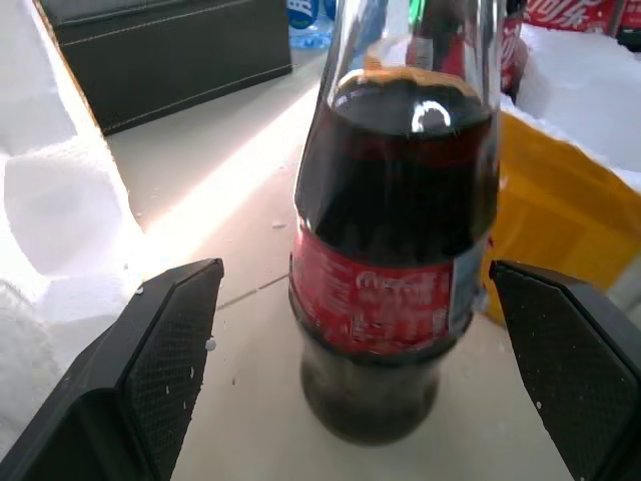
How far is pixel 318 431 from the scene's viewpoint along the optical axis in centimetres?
15.7

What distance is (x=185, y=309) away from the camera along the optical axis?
78mm

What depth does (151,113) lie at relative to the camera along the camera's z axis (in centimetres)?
34.4

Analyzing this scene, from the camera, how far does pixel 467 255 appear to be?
9.5 cm

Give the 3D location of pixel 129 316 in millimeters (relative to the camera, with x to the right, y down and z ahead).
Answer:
(-33, 13, 68)

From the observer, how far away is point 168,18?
308 mm

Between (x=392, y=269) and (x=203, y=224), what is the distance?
189 millimetres

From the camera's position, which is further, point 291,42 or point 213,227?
point 291,42

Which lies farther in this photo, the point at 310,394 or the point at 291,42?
the point at 291,42

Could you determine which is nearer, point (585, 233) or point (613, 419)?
point (613, 419)

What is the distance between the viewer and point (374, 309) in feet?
0.325

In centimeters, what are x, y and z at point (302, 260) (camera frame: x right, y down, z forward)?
(-0.5, 0.5, 10.8)

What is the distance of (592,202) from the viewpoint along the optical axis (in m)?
0.126

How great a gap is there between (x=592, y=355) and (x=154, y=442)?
74mm

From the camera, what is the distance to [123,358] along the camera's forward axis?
0.060 metres

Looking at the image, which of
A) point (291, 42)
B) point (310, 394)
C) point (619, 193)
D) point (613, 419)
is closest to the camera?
point (613, 419)

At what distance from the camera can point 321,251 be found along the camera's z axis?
98 mm

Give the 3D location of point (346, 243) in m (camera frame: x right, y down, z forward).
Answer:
(0.006, 0.000, 0.092)

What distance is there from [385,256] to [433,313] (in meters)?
0.023

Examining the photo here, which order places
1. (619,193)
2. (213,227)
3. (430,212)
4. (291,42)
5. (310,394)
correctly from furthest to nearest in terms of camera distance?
(291,42)
(213,227)
(310,394)
(619,193)
(430,212)

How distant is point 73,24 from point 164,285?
0.296 meters

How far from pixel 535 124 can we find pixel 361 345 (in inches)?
3.77
